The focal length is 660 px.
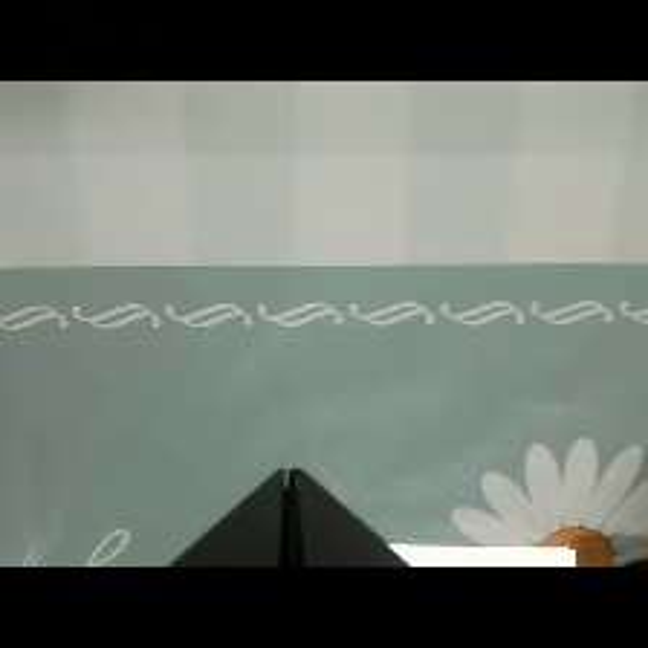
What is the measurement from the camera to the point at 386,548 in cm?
13.9

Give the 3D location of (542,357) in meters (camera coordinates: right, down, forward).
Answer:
(0.106, -0.001, 0.270)

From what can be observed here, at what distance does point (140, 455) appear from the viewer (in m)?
0.282

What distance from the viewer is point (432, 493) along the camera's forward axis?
11.42 inches

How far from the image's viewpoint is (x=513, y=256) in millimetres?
259

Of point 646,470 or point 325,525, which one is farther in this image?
point 646,470

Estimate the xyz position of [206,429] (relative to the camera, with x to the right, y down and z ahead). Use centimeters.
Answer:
(-3.1, 2.9, 27.9)

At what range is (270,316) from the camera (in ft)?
0.871

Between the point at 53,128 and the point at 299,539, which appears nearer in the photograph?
the point at 299,539

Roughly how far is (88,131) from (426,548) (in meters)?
0.224

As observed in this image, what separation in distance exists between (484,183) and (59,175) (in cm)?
16.0

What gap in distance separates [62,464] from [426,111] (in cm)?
20.4

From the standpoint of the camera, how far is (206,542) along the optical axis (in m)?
0.141

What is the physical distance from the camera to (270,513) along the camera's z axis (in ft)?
0.521

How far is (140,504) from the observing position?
0.289 meters

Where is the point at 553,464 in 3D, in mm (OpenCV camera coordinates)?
(117, 45, 285)

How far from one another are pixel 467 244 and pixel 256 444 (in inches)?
4.65

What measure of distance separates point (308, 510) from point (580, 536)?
187 millimetres

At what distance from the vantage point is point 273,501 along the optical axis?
0.167 m

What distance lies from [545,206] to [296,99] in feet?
0.336

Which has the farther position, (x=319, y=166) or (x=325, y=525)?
(x=319, y=166)
